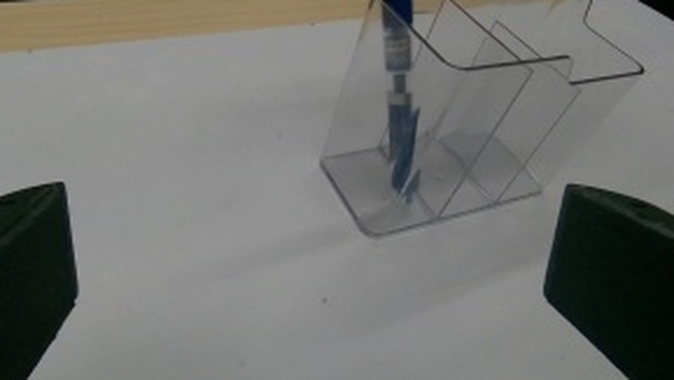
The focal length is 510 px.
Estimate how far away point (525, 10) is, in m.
0.26
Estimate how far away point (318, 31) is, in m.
0.38
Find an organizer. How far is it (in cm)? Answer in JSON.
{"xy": [486, 85], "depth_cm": 18.8}
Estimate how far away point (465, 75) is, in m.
0.18
